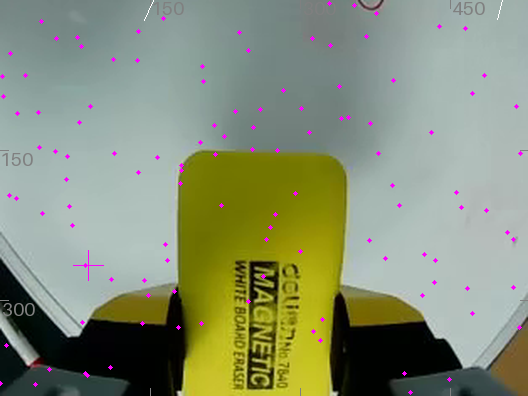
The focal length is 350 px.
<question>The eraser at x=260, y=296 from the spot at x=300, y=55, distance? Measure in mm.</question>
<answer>roughly 174 mm</answer>
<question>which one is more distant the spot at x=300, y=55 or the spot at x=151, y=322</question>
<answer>the spot at x=300, y=55</answer>
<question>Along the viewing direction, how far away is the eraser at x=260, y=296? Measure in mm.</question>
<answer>roughly 94 mm</answer>
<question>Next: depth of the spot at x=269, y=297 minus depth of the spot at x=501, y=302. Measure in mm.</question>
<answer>roughly -131 mm</answer>
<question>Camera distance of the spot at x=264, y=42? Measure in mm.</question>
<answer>roughly 217 mm</answer>
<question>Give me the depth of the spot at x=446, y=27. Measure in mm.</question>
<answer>roughly 213 mm</answer>
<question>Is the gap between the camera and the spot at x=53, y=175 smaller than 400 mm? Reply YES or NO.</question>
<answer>YES</answer>
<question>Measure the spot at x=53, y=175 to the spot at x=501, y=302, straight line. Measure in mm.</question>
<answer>roughly 352 mm</answer>
